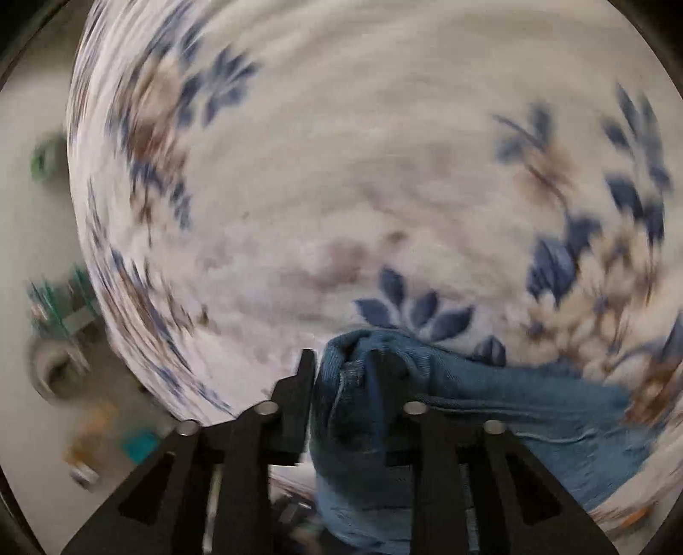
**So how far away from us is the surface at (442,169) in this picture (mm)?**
107 mm.

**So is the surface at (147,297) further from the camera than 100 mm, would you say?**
Yes.

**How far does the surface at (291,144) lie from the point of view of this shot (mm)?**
133 mm.

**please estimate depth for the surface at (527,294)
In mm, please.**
115 mm.

